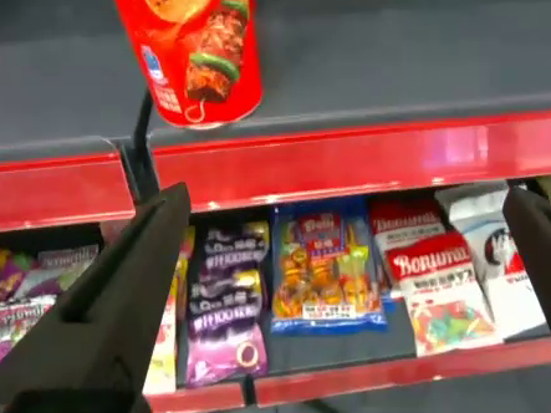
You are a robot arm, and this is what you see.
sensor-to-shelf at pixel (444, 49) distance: 271 mm
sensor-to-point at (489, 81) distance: 239 mm
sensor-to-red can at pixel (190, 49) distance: 201 mm
